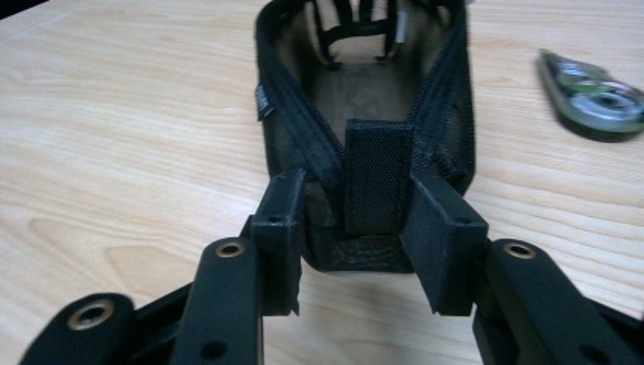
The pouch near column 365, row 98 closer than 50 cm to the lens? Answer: yes
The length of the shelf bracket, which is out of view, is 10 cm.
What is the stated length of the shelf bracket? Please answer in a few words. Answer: 10 cm
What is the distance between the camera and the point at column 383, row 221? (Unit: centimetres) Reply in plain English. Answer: The scene depth at the point at column 383, row 221 is 9.4 cm.
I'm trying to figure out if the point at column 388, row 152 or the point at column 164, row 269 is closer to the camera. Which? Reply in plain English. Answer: The nearer to the camera, of the point at column 388, row 152 and the point at column 164, row 269, is the point at column 388, row 152.
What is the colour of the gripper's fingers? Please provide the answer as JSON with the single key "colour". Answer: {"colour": "black"}
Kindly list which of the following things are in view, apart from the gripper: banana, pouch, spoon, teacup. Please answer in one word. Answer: Pouch
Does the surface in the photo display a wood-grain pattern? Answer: Yes, the surface displays a wood-grain pattern.
